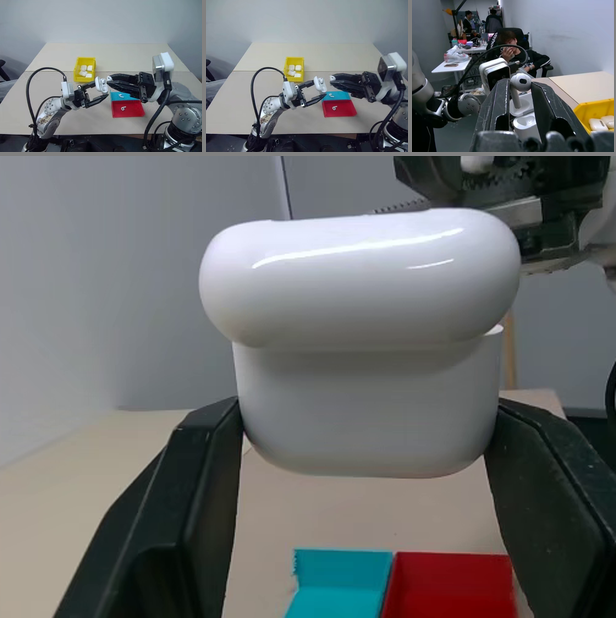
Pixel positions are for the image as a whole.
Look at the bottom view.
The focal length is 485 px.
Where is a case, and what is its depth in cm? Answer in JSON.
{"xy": [365, 338], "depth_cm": 7.3}
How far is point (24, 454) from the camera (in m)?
0.738
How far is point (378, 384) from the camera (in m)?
0.084
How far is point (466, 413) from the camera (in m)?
0.084
